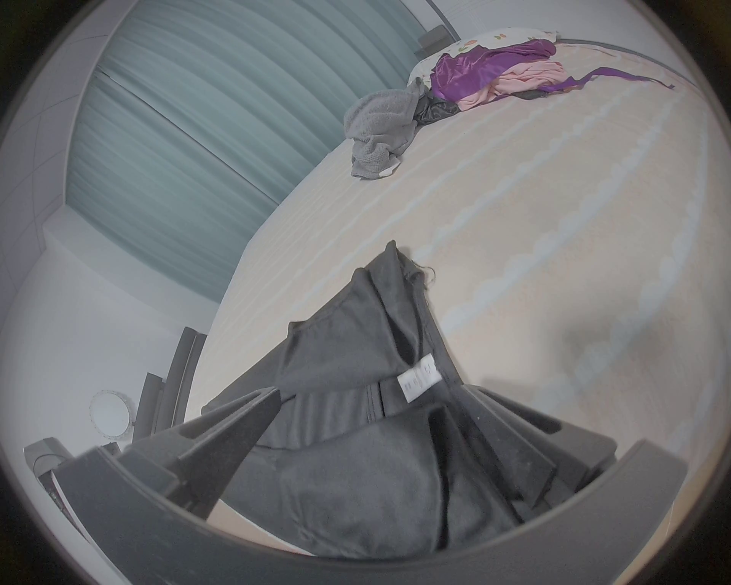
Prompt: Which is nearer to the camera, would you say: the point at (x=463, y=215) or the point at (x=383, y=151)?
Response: point at (x=463, y=215)

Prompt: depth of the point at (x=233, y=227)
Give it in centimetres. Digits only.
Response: 152.8

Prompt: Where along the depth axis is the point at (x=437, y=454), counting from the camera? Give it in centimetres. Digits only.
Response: 8.9

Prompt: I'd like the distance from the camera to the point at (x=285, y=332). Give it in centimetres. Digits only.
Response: 28.3

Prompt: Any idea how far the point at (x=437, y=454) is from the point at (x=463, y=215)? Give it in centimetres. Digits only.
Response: 19.3

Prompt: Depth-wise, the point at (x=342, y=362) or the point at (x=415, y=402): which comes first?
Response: point at (x=415, y=402)

